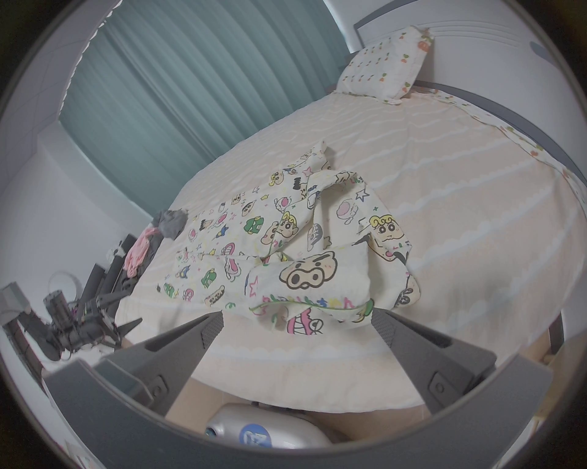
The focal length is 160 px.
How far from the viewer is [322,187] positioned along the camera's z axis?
0.236 m

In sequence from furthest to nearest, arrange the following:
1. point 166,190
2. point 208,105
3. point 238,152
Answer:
1. point 166,190
2. point 208,105
3. point 238,152

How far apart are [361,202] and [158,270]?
736mm

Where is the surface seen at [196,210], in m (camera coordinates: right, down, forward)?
(-0.439, -0.112, 0.649)

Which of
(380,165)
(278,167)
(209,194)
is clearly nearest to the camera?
(380,165)

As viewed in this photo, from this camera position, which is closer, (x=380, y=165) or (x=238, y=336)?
(x=238, y=336)

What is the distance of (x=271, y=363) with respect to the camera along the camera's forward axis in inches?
6.38

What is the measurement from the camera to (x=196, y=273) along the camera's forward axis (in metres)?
0.326

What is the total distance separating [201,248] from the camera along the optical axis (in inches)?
15.69

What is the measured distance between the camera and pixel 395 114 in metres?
0.355

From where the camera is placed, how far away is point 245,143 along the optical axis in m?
1.054

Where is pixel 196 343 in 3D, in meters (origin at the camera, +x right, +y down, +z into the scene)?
(-0.047, 0.052, 0.060)

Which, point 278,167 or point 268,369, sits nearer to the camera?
point 268,369

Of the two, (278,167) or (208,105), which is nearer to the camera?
(278,167)

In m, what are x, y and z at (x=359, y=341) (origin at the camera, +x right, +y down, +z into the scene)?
(0.069, 0.110, 0.138)

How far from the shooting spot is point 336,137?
0.410 meters

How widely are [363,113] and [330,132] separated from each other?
0.520 feet

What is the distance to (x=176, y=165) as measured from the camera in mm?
1507

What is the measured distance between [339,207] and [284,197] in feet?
0.444

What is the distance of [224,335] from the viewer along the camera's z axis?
0.211 m

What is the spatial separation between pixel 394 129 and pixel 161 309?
2.600ft

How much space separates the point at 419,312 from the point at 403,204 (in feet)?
0.481

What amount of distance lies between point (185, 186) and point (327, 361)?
1787 mm
